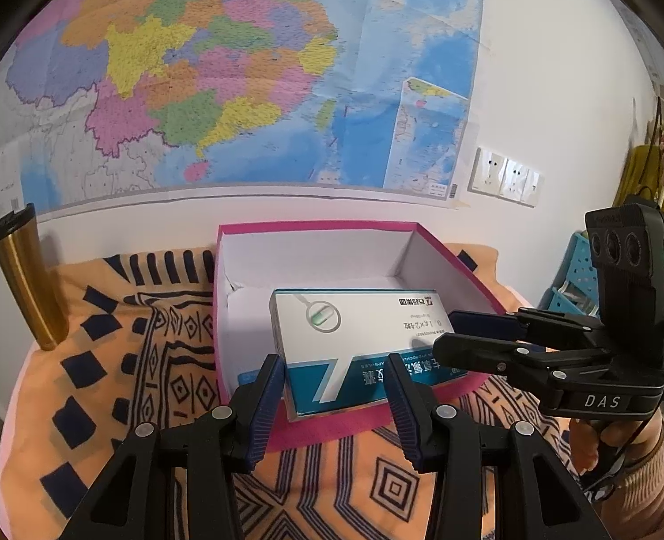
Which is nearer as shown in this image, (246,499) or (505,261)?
(246,499)

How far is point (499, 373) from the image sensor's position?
0.109 m

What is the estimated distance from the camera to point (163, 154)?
29.1cm

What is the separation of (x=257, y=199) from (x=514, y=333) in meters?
0.347

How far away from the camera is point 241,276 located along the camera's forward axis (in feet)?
1.209

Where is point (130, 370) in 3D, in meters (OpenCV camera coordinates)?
(-0.238, 0.112, 0.239)

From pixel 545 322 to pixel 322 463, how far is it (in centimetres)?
21.9

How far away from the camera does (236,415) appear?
73 mm

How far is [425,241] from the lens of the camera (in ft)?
1.292

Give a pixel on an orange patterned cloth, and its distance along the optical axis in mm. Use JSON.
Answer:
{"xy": [157, 355], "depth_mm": 265}

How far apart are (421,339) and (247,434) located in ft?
0.388

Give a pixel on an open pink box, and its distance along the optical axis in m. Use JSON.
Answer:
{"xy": [334, 232], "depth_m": 0.375}

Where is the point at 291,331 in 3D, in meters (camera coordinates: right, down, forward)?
(-0.020, 0.030, 0.129)

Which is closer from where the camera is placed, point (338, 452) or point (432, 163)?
point (338, 452)

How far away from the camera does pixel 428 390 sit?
0.086 m

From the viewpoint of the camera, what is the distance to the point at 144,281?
335 millimetres

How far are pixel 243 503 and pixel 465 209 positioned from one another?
0.556 metres

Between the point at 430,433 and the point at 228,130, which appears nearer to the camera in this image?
the point at 430,433

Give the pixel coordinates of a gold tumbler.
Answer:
(25,276)

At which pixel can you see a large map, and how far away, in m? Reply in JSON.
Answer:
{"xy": [246, 81], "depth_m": 0.275}

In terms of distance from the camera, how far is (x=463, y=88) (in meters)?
0.340

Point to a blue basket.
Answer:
(577, 271)
